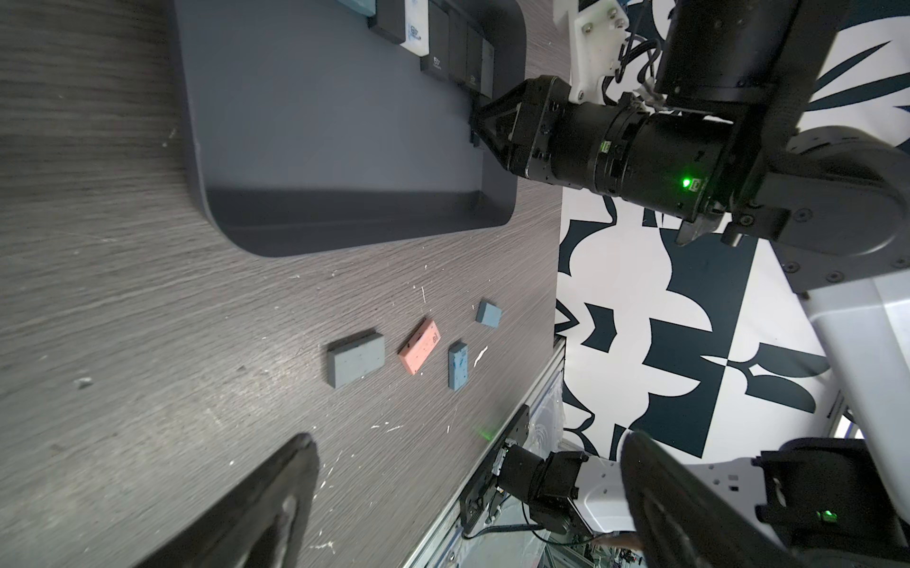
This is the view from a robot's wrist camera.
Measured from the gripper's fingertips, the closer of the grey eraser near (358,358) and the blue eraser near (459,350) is the grey eraser.
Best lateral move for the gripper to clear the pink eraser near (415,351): right.
